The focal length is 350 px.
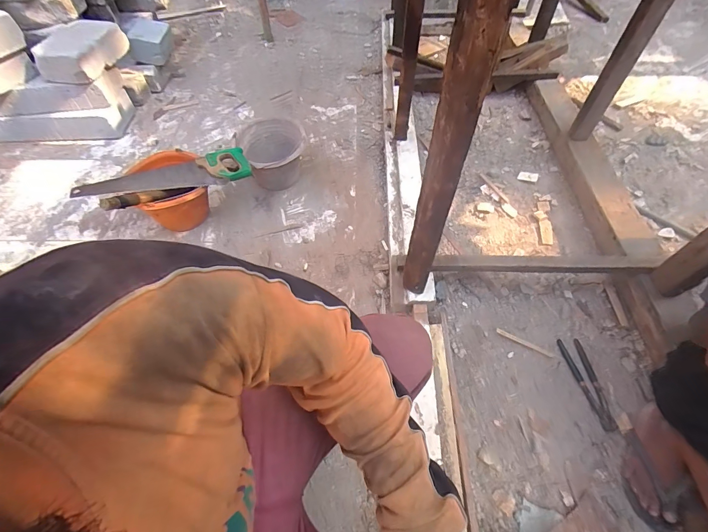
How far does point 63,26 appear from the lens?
1298 mm

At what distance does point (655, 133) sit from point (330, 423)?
5.743 feet

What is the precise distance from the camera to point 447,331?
3.000 ft

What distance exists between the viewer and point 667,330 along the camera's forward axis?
0.847m

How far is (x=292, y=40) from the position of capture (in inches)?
73.39

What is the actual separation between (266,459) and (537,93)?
5.400 ft

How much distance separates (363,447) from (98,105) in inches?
61.57

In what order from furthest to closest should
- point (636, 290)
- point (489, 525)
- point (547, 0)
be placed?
point (547, 0) → point (636, 290) → point (489, 525)

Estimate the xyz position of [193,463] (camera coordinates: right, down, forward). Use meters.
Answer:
(-0.102, 0.125, 0.223)

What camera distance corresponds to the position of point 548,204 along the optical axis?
3.957 feet

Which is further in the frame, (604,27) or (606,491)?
(604,27)

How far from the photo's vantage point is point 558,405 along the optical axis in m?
0.839

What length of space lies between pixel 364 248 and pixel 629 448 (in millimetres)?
792

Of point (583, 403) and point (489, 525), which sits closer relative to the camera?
point (489, 525)

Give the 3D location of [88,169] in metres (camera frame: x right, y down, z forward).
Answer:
(-0.986, -0.357, 1.313)

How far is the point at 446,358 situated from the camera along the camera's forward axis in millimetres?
845

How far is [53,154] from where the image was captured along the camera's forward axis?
1.374 metres

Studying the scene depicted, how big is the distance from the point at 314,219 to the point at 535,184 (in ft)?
2.616

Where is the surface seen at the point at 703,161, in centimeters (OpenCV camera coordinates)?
(130.5, -39.1, 131.9)

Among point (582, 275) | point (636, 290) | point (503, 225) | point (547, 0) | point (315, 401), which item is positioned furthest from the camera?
point (547, 0)

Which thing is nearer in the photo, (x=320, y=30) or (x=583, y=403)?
(x=583, y=403)

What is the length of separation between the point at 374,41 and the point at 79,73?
52.75 inches

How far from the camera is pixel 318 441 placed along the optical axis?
1.618 feet
